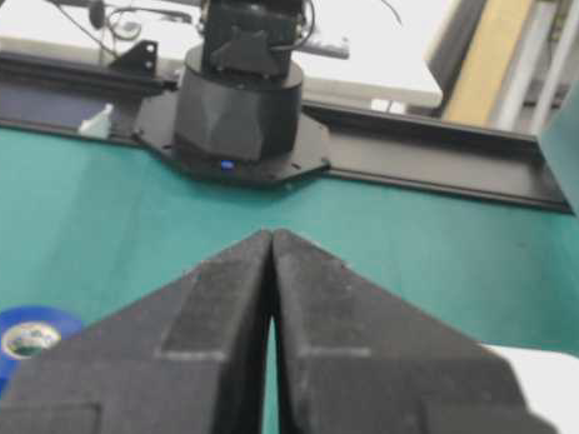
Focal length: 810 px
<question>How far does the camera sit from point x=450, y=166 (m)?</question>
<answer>0.922m</answer>
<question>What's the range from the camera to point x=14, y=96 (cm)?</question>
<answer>86.9cm</answer>
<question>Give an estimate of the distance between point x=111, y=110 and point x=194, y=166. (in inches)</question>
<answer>6.6in</answer>
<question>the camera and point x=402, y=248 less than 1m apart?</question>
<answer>yep</answer>
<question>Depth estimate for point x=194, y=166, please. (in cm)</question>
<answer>76.7cm</answer>
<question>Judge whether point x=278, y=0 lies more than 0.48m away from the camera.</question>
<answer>yep</answer>
